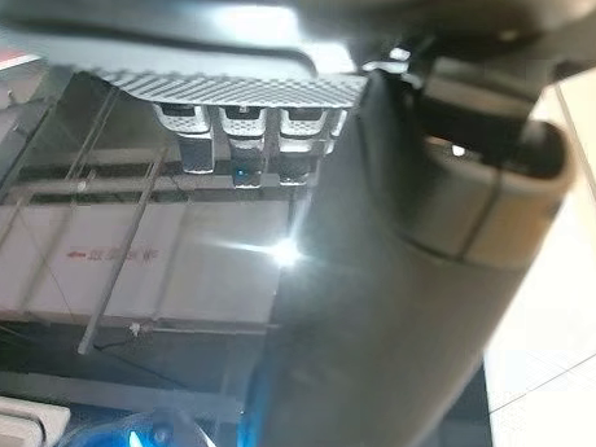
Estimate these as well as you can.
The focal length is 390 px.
lens-to-pixel <103, 25> distance: 2.4 inches
3D distance between pixel <480, 355> and pixel <103, 25>: 3.4 inches
camera range to pixel <480, 355>: 3.0 inches
Euclidean distance pixel <242, 147> to pixel <254, 128>: 0.6 inches
pixel <242, 147> distance from lens: 5.7 inches
camera depth of pixel <546, 65>: 2.1 inches
